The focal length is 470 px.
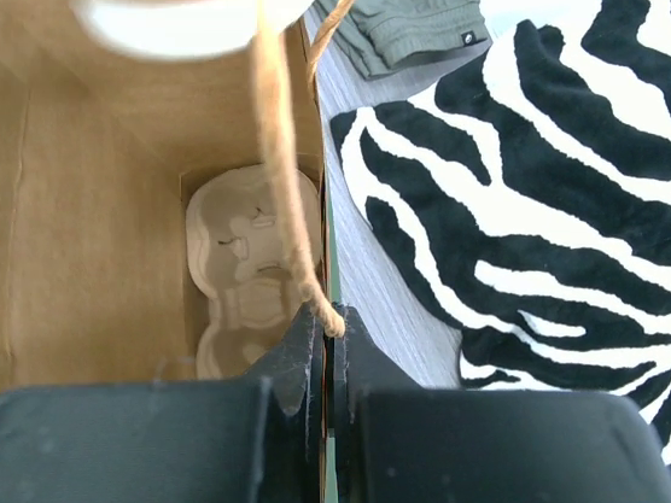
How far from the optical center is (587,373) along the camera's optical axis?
43.2cm

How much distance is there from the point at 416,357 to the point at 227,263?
27.5 cm

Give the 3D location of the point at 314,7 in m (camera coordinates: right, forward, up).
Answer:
(-0.023, 0.524, 0.270)

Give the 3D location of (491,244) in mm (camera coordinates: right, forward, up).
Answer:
(148, 445, 7)

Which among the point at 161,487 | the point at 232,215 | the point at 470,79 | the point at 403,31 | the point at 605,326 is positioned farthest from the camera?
the point at 403,31

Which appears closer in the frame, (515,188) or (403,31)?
(515,188)

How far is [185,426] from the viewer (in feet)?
0.107

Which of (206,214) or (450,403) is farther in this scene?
(206,214)

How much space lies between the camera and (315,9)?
1.721 ft

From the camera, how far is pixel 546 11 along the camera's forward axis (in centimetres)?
60.3

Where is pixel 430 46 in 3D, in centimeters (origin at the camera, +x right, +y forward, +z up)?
(10.9, 54.5, 23.7)

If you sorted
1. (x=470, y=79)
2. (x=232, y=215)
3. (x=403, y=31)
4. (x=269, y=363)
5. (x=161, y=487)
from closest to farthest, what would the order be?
(x=161, y=487)
(x=269, y=363)
(x=232, y=215)
(x=470, y=79)
(x=403, y=31)

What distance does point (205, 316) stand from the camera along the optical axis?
0.306 m

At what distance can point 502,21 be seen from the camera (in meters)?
0.651

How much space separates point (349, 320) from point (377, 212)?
371 mm

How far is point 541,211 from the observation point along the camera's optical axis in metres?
0.424

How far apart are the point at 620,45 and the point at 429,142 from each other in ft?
0.631

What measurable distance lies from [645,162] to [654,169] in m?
0.011

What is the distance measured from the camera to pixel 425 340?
508 mm

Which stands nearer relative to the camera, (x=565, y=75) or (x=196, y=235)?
(x=196, y=235)

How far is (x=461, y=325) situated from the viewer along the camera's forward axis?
507mm

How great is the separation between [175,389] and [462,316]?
0.488 metres

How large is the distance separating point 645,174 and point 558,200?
0.077 metres
